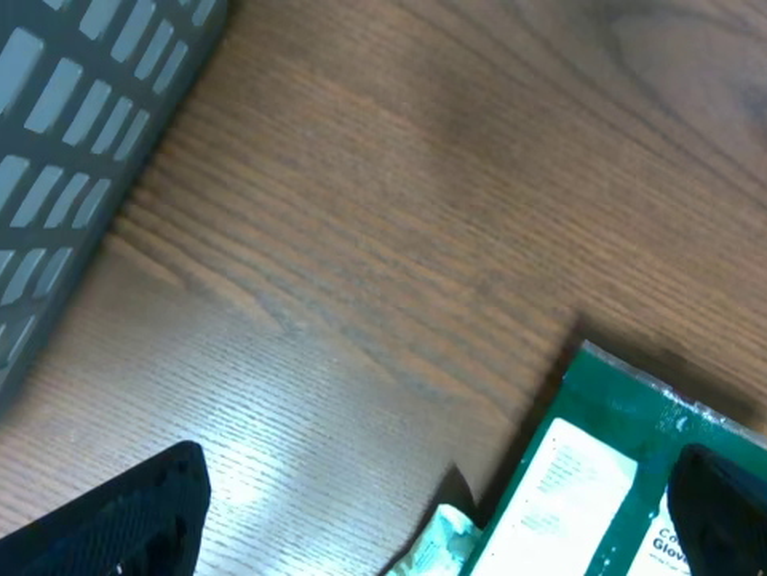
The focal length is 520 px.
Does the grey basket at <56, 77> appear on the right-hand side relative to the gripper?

Nope

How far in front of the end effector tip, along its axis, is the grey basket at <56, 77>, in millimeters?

Roughly 109 millimeters

